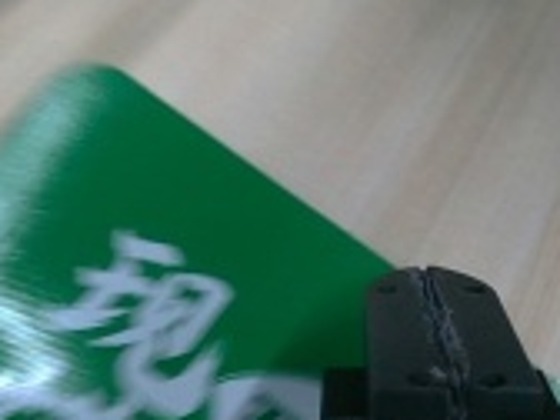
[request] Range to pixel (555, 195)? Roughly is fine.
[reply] 6 inches
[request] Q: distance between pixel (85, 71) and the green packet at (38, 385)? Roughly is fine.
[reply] 3 inches
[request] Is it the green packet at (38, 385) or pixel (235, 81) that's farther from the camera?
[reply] pixel (235, 81)
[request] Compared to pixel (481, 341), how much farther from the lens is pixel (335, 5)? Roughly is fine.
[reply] 4 inches
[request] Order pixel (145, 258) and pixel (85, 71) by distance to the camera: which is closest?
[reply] pixel (145, 258)
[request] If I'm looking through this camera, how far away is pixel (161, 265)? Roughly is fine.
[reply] 5 inches
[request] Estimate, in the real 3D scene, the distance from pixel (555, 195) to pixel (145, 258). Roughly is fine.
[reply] 3 inches
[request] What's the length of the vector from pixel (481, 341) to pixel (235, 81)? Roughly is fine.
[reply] 4 inches
